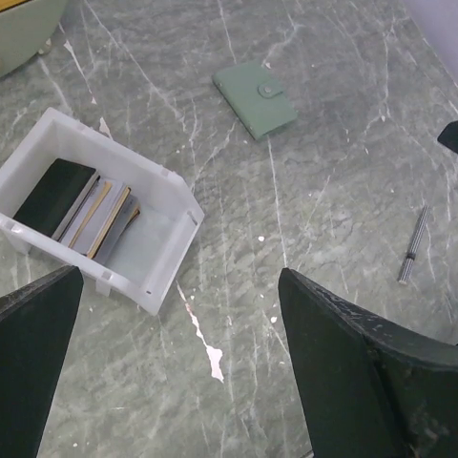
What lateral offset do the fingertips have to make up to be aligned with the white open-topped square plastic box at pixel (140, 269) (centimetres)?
Looks like 6.0 cm left.
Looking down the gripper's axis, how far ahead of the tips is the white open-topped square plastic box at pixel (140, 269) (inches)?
The white open-topped square plastic box at pixel (140, 269): 5.7 in.
